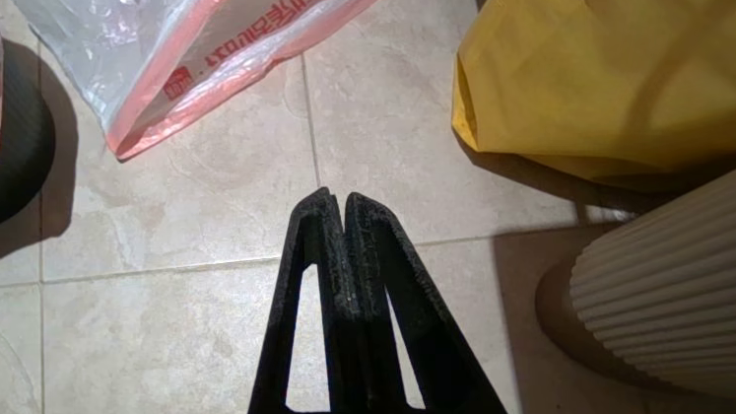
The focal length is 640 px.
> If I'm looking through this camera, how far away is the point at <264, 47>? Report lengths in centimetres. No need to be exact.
71 centimeters
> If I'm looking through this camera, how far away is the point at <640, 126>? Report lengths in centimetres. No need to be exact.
56 centimeters
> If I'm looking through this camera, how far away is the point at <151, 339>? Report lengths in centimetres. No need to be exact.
63 centimeters
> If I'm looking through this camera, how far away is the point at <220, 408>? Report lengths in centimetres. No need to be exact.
62 centimeters
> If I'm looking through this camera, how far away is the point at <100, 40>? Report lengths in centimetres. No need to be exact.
65 centimeters
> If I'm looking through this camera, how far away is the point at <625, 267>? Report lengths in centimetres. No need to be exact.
52 centimeters
